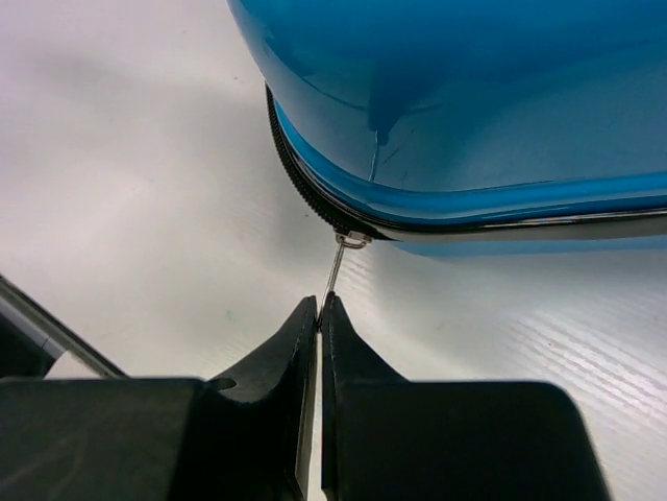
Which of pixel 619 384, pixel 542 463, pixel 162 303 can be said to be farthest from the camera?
pixel 162 303

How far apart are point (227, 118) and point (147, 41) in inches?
5.49

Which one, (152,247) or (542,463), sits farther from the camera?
(152,247)

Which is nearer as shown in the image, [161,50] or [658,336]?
[658,336]

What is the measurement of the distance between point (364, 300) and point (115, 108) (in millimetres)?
293

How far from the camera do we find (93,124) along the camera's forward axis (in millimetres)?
370

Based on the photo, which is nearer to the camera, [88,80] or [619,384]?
[619,384]

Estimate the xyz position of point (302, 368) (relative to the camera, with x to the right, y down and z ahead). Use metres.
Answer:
(-0.006, 0.024, 0.087)

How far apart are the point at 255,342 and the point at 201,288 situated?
0.059 metres

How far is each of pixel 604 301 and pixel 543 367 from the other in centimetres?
5.1

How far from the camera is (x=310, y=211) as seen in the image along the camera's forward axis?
0.944 ft

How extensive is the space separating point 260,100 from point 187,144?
0.070 metres

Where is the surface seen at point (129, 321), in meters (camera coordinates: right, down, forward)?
(-0.150, 0.048, 0.301)

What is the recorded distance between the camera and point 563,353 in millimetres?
225

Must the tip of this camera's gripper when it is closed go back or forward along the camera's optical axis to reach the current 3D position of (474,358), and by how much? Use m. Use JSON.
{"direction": "forward", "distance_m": 0.087}

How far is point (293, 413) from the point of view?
61 mm

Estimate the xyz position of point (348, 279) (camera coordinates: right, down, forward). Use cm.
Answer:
(1.1, 1.5, 26.9)

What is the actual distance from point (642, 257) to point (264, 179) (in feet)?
0.813

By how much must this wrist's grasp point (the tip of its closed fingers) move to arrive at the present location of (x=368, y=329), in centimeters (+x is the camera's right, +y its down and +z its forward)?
(2.8, 2.6, 10.8)

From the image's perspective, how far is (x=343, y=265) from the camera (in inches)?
10.73

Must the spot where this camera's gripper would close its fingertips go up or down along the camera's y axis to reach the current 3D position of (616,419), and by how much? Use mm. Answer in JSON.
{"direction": "down", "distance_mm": 66}

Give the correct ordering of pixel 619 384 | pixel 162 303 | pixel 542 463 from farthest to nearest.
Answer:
pixel 162 303
pixel 619 384
pixel 542 463

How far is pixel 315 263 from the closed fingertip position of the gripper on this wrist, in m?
0.130

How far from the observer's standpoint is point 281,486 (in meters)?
0.065

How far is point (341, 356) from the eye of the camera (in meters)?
0.092

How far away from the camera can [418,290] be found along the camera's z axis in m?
0.255

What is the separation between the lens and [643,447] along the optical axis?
0.672ft
